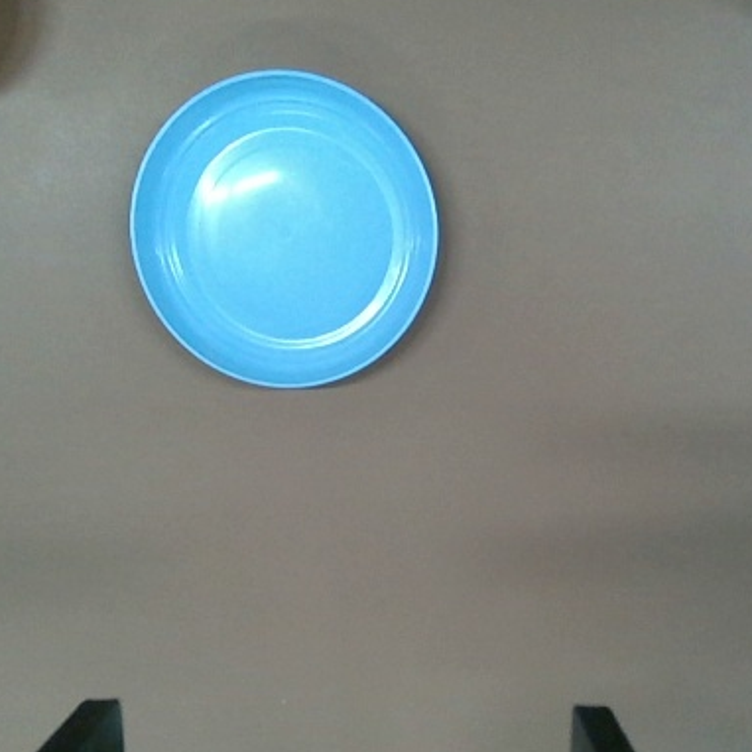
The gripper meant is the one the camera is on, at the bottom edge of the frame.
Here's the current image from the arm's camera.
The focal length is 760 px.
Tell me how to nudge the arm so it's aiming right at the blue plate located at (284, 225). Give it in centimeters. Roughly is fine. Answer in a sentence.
Aligning the claw with the blue plate in the gripper's own frame takes 7cm to the left and 17cm up.
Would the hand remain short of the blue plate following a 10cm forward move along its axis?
Yes.
